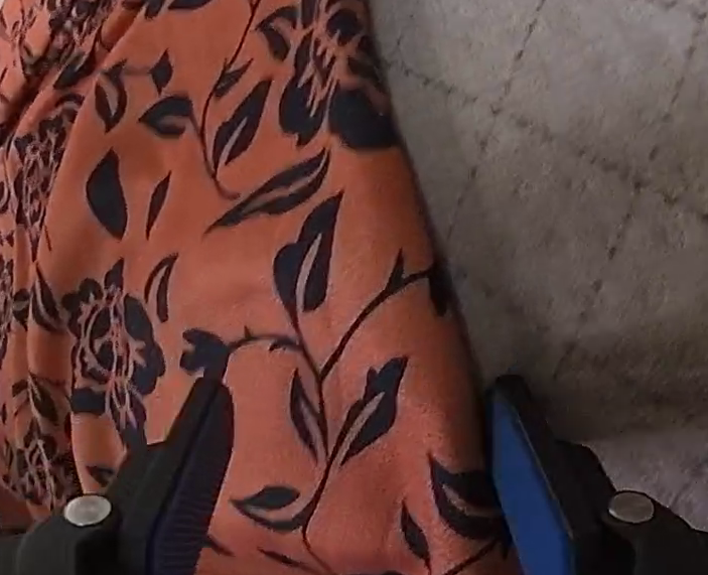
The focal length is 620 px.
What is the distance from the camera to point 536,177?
123mm

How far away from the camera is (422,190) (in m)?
0.143

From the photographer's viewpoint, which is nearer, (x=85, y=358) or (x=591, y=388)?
(x=591, y=388)

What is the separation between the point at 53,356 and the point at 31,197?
104 mm

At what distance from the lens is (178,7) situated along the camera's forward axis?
8.38 inches

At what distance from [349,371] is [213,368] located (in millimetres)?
56

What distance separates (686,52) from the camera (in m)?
0.101

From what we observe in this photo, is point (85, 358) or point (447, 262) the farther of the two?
point (85, 358)

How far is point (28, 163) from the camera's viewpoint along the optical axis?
312 millimetres

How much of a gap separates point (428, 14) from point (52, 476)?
0.842ft

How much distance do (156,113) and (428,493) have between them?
17.3 centimetres

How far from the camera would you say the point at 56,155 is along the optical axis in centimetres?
29.2

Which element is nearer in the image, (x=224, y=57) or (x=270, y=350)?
(x=270, y=350)

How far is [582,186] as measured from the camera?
4.55 inches

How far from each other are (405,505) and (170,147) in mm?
152

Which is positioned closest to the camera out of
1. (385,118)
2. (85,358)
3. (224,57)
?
(385,118)

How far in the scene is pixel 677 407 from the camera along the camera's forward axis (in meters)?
0.102

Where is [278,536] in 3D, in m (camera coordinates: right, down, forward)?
(-0.020, 0.068, 0.159)

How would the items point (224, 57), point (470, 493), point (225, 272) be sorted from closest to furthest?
1. point (470, 493)
2. point (225, 272)
3. point (224, 57)

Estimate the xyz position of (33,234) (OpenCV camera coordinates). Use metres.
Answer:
(-0.173, -0.026, 0.302)

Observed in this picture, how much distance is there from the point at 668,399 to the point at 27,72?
0.422m

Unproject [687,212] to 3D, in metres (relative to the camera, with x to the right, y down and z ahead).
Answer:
(0.061, -0.012, 0.100)

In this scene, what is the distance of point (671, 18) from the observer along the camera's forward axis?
4.04 inches
